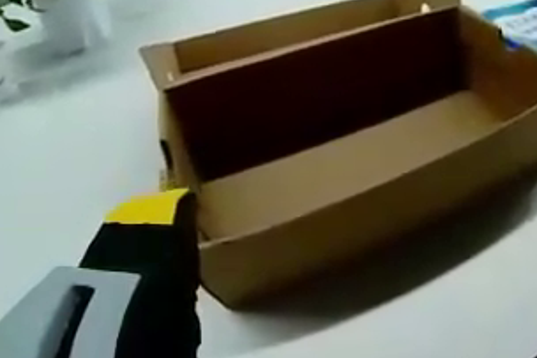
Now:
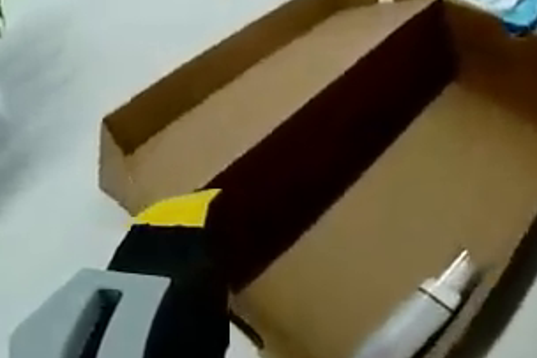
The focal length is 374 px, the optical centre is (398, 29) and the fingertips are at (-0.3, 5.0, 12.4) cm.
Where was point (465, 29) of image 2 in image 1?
[473, 39]
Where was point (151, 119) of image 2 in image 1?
[209, 55]
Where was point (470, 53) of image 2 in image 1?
[477, 62]
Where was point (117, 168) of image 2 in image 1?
[163, 65]
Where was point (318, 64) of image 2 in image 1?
[338, 36]
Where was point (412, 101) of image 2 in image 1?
[417, 93]
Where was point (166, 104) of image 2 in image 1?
[224, 50]
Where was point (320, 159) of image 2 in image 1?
[311, 104]
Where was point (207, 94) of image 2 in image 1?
[259, 51]
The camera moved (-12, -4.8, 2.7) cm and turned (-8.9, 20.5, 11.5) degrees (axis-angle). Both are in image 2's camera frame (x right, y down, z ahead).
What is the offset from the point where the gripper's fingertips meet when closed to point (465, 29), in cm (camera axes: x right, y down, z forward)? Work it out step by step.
In image 1: (473, 39)
Lens distortion: small
Without the rotation = (473, 39) rotated by (8.9, -20.5, -11.5) degrees = (333, -21)
Parallax in x = 333 - 465 = -132 px
Pixels from centre = 333 - 398 = -65 px
Depth = (focal length × move right - pixels from centre × move ahead) / parallax = (374 × (-12) - (-65) × 2.7) / (-132) = (-4488 - (-175.5)) / (-132) = -4312.5 / (-132) = 32.7 cm
Right of the camera = (x - centre x) × depth / focal length = (465 - 398) × 32.7 / 374 = 5.9 cm
Down from the camera = (y - centre y) × depth / focal length = (29 - 29) × 32.7 / 374 = 0.0 cm
Offset = (right, down, depth) - fingertips = (5.9, 0.0, 32.7) - (-0.3, 5.0, 12.4) = (6.2, -5.0, 20.3) cm
Between the fingers? no
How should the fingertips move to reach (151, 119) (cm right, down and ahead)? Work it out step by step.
In image 1: (209, 55)
Lens distortion: too large to triangulate
Depth ≈ 27.7 cm
Right of the camera ≈ -22.4 cm
Down from the camera ≈ 8.1 cm
Offset = (right, down, depth) - fingertips = (-22.4, 8.1, 27.7) - (-0.3, 5.0, 12.4) = (-22.1, 3.1, 15.3) cm
Between the fingers? no
